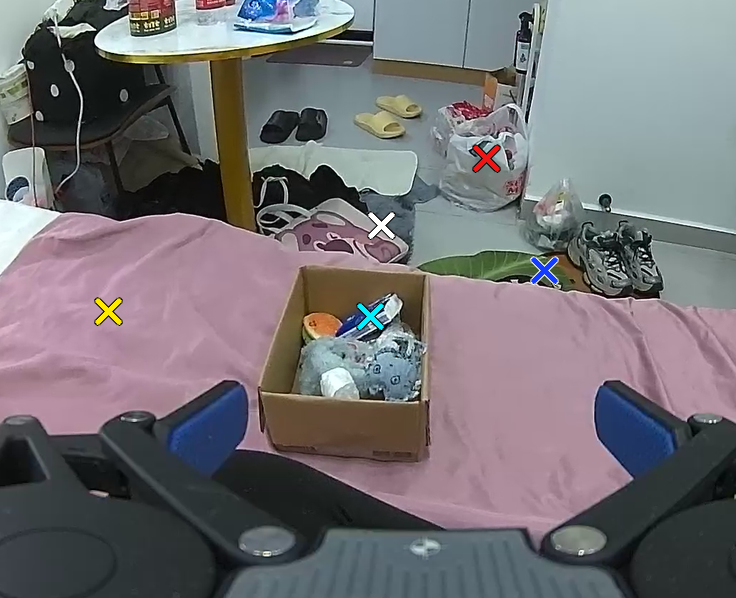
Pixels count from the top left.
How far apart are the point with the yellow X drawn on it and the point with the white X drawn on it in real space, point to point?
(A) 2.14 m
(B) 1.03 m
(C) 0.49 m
B
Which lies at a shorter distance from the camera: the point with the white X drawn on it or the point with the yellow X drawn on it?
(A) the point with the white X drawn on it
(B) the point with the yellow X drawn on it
B
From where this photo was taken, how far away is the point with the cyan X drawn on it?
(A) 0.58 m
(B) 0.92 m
A
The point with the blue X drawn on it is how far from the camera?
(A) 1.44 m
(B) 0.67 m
A
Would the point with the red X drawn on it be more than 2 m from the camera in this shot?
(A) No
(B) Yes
A
